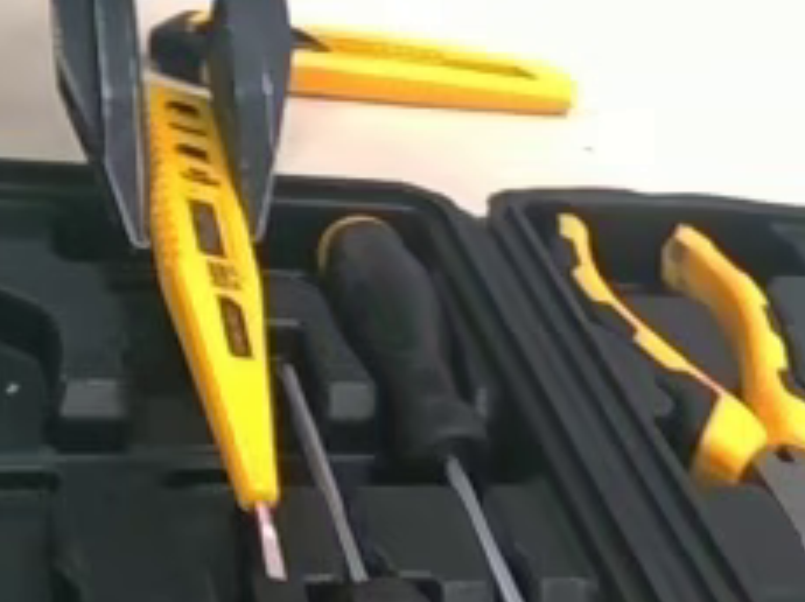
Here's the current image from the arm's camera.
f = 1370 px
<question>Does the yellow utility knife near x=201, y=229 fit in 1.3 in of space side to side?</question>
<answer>Yes.</answer>
